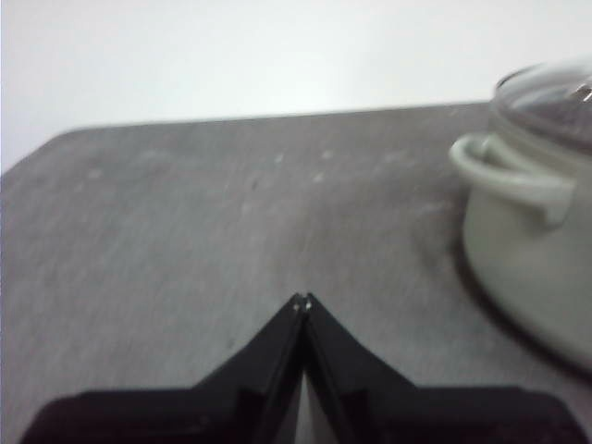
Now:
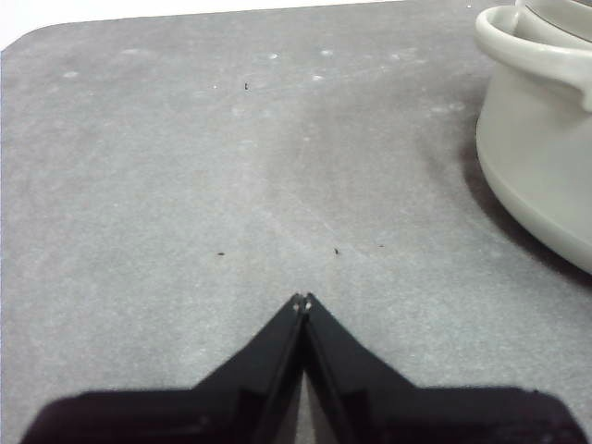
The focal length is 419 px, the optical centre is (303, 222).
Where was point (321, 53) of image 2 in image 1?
[321, 156]
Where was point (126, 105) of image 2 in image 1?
[145, 203]
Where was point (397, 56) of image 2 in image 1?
[390, 158]
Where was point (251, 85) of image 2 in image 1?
[258, 185]
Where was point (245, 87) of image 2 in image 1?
[254, 186]
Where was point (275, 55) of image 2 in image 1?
[280, 158]
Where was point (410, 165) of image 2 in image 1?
[405, 258]
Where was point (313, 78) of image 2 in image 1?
[314, 178]
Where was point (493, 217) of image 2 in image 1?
[484, 309]
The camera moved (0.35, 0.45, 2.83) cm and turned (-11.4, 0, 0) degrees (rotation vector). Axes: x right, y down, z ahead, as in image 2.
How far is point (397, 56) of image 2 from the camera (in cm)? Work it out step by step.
In image 1: (390, 158)
Lens distortion: small
Corrected for the turn = (390, 158) rotated by (11.4, 0, 0) degrees = (395, 69)
Disparity in y = 69 - 56 = 13 px
Pixels from centre = 69 - 222 = -153 px
Depth = (focal length · move down - pixels from centre · move ahead) / disparity = (419 · 0.45 - (-153) · 2.83) / 13 = (188.55 - (-432.99)) / 13 = 621.54 / 13 = 47.8 cm
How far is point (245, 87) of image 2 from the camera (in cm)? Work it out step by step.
In image 1: (254, 186)
Lens distortion: small
Corrected for the turn = (254, 186) rotated by (11.4, 0, 0) degrees = (252, 99)
Disparity in y = 99 - 87 = 12 px
Pixels from centre = 99 - 222 = -123 px
Depth = (focal length · move down - pixels from centre · move ahead) / disparity = (419 · 0.45 - (-123) · 2.83) / 12 = (188.55 - (-348.09)) / 12 = 536.64 / 12 = 44.7 cm
